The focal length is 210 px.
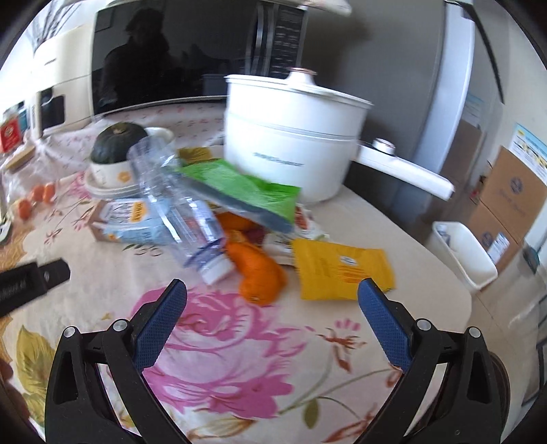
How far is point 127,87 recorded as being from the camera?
0.272m

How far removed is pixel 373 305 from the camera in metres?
0.089

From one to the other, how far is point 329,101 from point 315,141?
5.7 cm

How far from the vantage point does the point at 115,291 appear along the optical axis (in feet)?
0.555

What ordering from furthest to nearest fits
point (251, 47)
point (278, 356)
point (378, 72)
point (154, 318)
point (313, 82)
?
point (378, 72) → point (251, 47) → point (313, 82) → point (278, 356) → point (154, 318)

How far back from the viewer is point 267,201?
233 millimetres

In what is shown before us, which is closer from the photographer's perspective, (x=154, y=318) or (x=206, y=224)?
(x=154, y=318)

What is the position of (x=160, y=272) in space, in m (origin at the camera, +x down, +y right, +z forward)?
(0.053, -0.122, 0.200)

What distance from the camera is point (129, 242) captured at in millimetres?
215

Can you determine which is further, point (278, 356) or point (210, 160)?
point (210, 160)

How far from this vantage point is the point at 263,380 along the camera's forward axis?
13.5 cm

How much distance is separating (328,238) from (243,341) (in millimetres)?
177

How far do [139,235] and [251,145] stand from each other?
185 millimetres

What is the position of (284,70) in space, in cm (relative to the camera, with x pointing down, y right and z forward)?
(-34.2, 2.4, 38.2)

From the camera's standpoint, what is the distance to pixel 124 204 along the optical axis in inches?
8.98

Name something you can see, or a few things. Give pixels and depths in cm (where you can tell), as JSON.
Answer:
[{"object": "white bin", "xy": [462, 253]}, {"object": "clear plastic bottle", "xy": [185, 208]}, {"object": "green packet", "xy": [239, 191], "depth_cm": 22.6}, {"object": "yellow packet", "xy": [342, 270], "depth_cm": 21.0}, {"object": "white electric pot", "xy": [291, 137], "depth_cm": 24.7}]

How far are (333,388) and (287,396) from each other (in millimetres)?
40

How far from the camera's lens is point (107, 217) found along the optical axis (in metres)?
0.211
